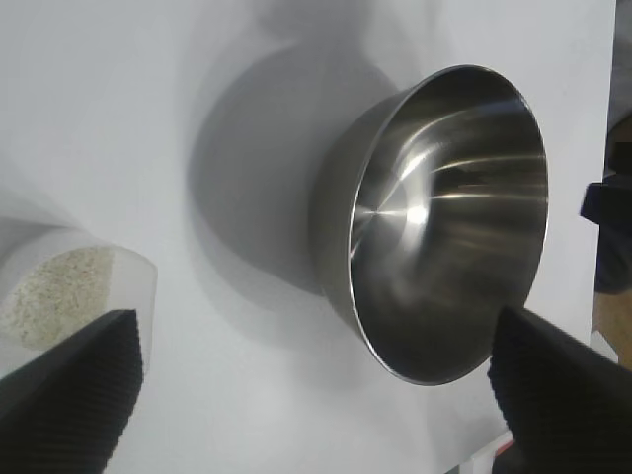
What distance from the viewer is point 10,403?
0.261 feet

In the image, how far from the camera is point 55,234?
268mm

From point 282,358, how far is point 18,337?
0.644 feet

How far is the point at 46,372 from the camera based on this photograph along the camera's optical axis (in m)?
0.089

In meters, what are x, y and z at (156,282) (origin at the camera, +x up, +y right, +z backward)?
(-0.035, -0.099, -0.306)

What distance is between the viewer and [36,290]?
242 mm

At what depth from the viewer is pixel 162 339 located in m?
0.330

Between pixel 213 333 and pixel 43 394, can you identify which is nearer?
pixel 43 394

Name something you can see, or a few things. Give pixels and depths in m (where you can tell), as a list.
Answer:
- bowl [444, 216]
- cup [74, 286]: 0.249 m

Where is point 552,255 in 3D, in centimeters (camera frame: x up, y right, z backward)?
(-3.5, 26.1, -58.1)

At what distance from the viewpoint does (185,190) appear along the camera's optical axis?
12.82 inches

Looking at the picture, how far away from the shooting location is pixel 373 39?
40.3 centimetres

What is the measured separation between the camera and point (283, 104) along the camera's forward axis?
0.363 m

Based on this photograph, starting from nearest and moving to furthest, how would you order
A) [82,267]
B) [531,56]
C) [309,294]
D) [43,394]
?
[43,394]
[82,267]
[309,294]
[531,56]

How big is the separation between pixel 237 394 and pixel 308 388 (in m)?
0.067

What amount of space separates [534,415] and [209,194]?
0.267 meters

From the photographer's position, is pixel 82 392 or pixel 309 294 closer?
pixel 82 392

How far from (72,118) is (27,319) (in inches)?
4.33
